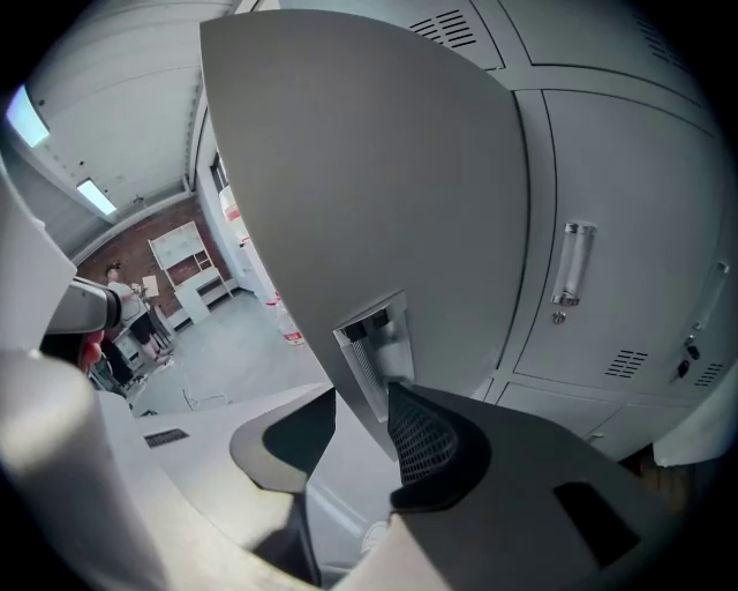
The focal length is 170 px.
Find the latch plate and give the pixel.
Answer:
[375, 342]

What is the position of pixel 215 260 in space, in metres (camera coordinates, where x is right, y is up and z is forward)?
(-3.083, 0.739, 2.856)

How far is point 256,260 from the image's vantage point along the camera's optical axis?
1168 mm

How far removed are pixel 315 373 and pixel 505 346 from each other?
3.501ft

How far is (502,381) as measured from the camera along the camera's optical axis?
0.924 ft

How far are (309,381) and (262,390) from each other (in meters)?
0.389

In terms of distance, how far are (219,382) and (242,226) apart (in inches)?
52.21

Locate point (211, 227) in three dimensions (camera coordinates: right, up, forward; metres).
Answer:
(-3.024, 1.339, 2.607)

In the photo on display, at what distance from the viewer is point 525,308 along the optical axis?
0.201 metres

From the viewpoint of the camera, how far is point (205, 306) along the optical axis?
2.677m

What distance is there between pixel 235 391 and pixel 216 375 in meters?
0.433

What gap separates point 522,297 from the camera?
196mm

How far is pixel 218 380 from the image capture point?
46.74 inches

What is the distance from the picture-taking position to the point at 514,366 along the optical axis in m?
0.251

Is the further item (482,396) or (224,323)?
(224,323)

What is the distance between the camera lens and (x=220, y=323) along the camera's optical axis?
213.6cm
